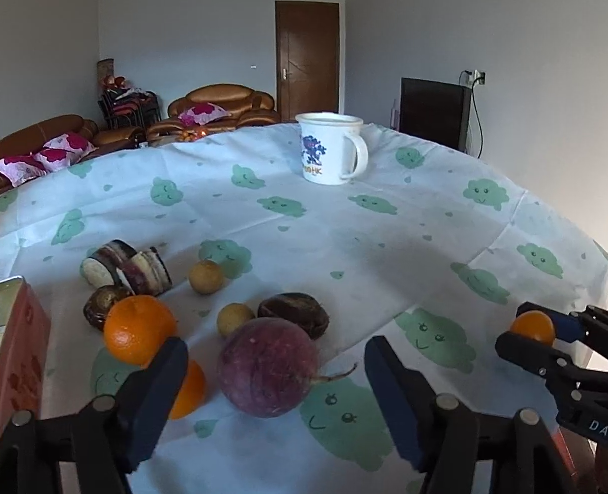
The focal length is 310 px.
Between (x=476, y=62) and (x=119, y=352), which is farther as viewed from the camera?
(x=476, y=62)

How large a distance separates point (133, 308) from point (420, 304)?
20.5 centimetres

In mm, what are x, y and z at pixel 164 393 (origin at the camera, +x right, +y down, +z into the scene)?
(-43, 45, 81)

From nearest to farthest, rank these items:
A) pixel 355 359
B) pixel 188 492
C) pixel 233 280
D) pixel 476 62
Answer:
pixel 188 492 → pixel 355 359 → pixel 233 280 → pixel 476 62

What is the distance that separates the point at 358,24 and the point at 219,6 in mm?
1865

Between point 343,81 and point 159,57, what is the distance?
8.621ft

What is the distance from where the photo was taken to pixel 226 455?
0.404 feet

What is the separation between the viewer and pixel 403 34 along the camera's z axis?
2.029 m

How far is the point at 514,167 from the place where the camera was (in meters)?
1.143

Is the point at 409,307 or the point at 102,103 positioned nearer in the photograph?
the point at 409,307

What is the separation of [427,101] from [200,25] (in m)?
3.445

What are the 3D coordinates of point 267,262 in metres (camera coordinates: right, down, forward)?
(-0.032, 0.014, 0.268)

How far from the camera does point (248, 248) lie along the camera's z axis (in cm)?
28.7

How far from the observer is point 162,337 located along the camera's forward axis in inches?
6.42

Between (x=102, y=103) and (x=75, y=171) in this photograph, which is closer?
(x=75, y=171)

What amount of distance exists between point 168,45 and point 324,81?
7.426 feet

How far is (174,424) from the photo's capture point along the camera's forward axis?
13.4 centimetres

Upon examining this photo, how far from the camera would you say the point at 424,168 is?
442mm

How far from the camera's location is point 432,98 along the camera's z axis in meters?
1.485

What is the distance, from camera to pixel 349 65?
362.1 centimetres

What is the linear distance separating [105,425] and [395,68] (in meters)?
3.008

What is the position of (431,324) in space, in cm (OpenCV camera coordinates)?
(9.5, 5.6, 20.9)

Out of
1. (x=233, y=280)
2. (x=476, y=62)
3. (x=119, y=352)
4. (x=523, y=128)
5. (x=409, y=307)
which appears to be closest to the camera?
(x=119, y=352)
